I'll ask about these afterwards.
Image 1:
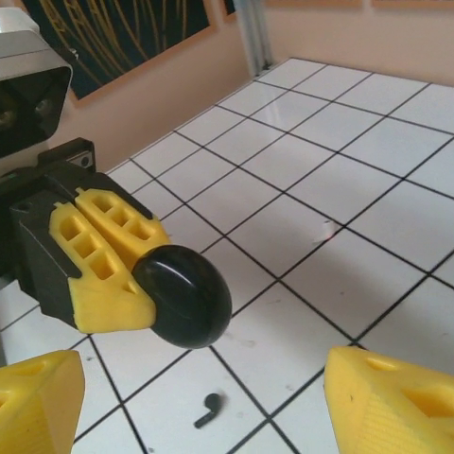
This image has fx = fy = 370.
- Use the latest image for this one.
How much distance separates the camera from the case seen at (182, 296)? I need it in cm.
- 15.2 cm
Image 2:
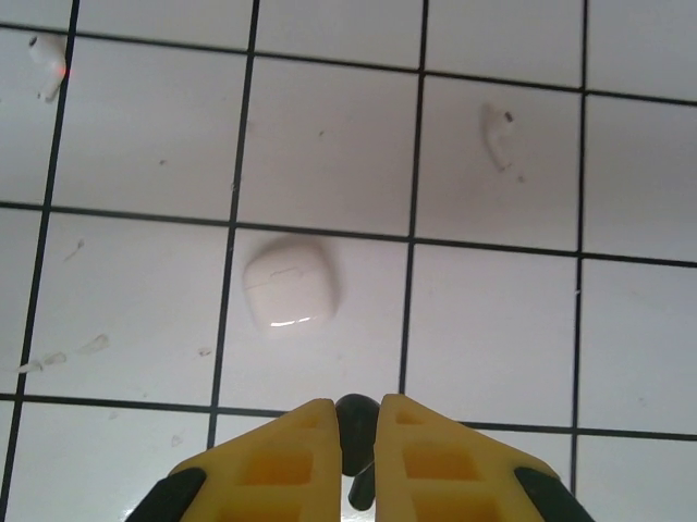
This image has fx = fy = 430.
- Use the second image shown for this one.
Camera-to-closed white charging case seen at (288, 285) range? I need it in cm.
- 22.1 cm
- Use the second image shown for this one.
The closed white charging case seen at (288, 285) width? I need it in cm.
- 4.7 cm
